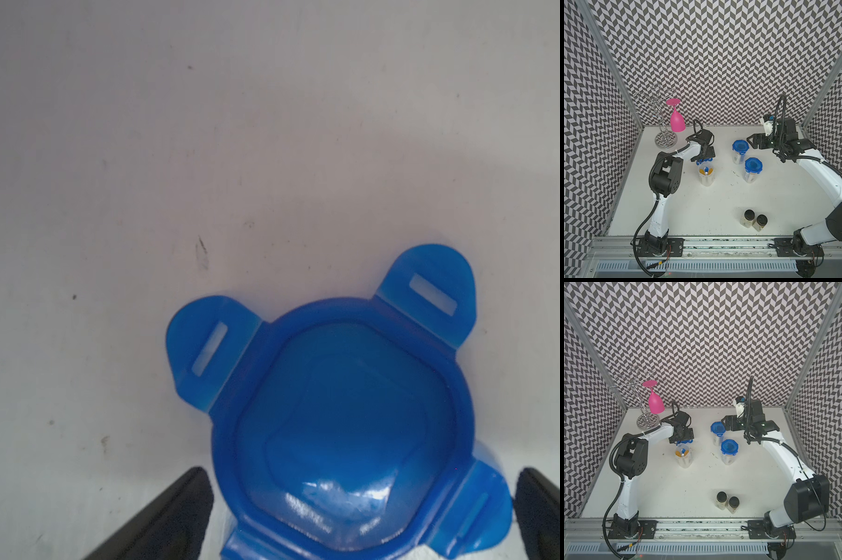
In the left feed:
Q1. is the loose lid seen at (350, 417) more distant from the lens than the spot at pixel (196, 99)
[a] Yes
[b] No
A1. [b]

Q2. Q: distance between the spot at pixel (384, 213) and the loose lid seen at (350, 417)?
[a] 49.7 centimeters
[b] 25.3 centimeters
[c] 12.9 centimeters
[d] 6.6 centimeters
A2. [d]

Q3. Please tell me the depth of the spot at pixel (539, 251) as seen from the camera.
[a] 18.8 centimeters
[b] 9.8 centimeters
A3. [b]

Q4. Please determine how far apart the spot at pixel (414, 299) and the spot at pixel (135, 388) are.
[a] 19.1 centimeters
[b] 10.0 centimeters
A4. [b]

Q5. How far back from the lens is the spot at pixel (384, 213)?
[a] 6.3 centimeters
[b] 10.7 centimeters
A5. [b]

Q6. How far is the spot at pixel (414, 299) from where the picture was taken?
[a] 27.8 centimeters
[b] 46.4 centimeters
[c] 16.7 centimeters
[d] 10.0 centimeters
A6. [d]

